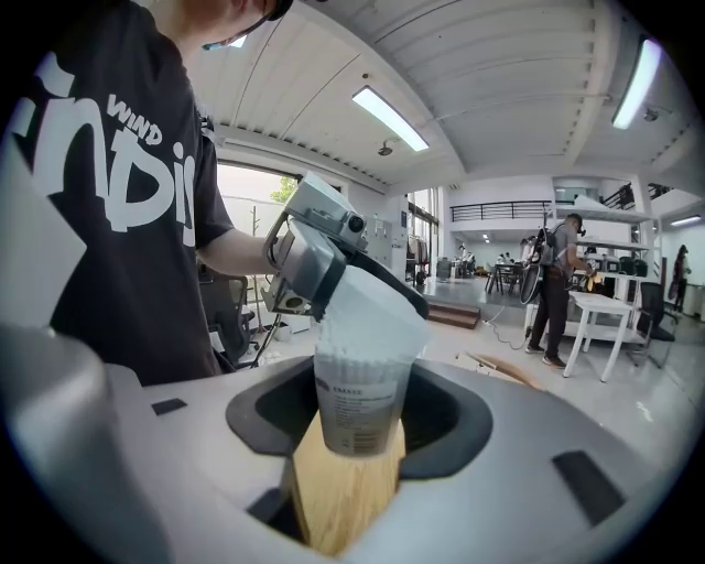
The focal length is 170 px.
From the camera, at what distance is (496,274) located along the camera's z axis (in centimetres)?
322.3

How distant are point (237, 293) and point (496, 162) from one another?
4.129 metres

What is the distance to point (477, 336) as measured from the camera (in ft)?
6.612

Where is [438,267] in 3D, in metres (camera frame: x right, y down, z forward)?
(2.681, -0.313, 5.161)

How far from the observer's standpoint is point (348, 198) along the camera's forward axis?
10.482 ft

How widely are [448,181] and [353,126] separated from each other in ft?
6.932

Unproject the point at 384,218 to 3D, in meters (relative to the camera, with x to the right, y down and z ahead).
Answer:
(0.684, -1.459, 4.017)

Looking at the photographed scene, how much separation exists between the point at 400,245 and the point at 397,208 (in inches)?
50.51

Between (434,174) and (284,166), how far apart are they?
9.440ft

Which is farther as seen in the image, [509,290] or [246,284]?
[509,290]

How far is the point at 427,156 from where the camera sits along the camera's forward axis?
2.475 m

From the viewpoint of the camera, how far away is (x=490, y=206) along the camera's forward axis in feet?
14.825

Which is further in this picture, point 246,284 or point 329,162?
point 329,162

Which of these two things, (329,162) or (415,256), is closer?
(329,162)

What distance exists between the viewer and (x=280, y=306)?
0.158 meters

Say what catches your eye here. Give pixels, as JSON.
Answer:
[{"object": "cotton swab container", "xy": [358, 409]}]

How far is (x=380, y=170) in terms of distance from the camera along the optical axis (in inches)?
122.60

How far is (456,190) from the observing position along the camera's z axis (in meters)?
5.174
